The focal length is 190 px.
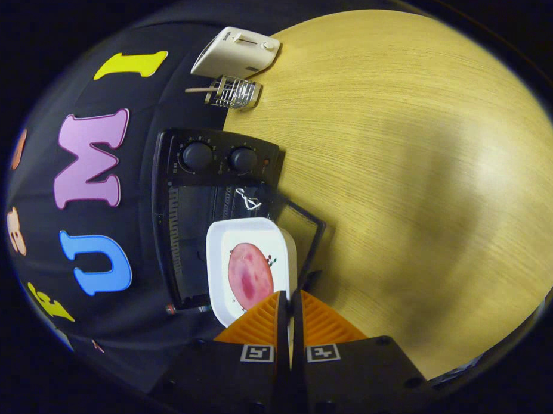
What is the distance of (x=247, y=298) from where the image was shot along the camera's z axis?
0.619ft

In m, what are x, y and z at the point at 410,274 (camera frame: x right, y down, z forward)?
(0.144, 0.085, 0.159)

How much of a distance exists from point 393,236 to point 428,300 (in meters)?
0.102

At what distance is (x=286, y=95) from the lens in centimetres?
30.7

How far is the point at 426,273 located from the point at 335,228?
133 millimetres

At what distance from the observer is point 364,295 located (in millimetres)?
198

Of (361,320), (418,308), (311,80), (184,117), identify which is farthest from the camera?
(184,117)

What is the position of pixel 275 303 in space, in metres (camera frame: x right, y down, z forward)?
(-0.002, 0.078, 0.119)

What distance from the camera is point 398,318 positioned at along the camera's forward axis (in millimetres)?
157

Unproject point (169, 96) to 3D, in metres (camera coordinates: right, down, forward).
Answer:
(-0.418, -0.478, 0.513)

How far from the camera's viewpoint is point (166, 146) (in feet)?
0.624

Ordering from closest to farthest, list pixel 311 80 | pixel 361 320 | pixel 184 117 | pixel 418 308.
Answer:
pixel 418 308 → pixel 361 320 → pixel 311 80 → pixel 184 117

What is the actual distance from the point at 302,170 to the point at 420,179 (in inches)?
6.55

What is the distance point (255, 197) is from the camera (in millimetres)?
281

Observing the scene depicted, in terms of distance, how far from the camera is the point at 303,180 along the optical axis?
0.278m

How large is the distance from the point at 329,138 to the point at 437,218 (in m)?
0.182

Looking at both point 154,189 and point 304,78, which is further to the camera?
point 304,78

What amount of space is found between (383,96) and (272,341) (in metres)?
0.297

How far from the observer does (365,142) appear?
205mm

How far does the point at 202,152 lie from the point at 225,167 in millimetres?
43

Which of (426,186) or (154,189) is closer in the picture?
(426,186)

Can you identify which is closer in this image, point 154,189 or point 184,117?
point 154,189

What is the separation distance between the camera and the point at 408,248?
0.164 m
